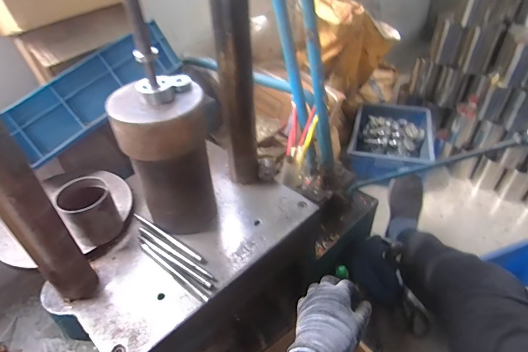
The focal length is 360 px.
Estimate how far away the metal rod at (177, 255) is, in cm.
65.9
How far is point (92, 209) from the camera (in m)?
0.618
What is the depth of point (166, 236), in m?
0.684
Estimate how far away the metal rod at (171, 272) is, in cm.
62.9
